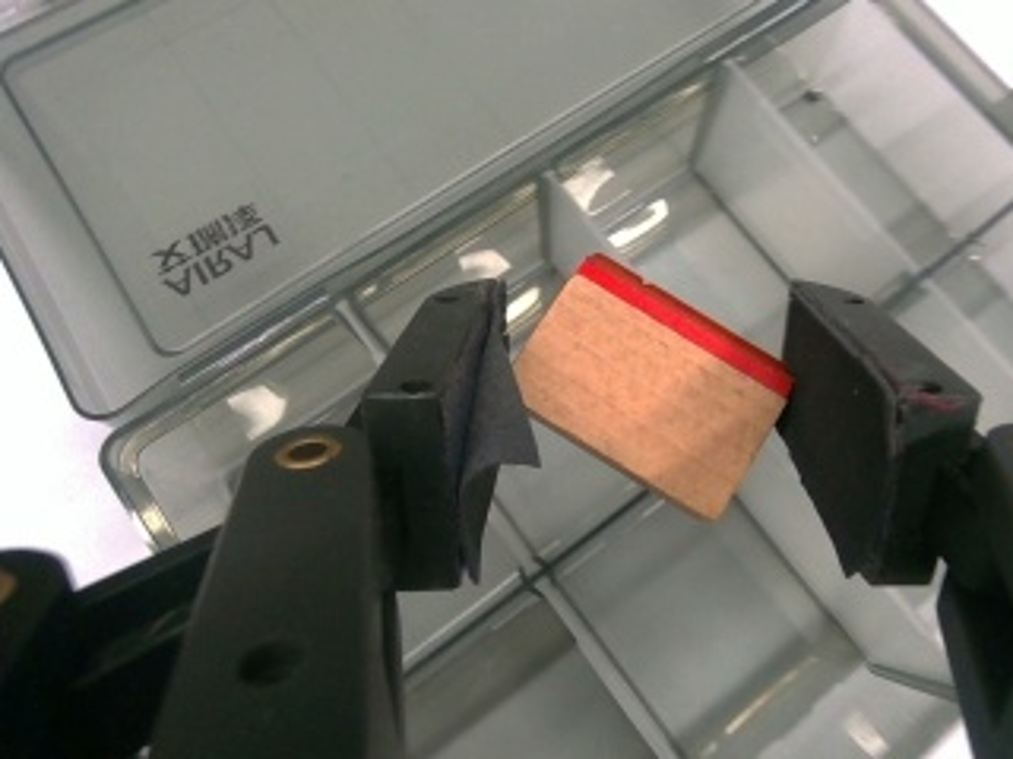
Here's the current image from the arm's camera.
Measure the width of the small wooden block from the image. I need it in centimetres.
Approximately 2.2 centimetres.
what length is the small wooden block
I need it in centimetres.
Approximately 3.2 centimetres.
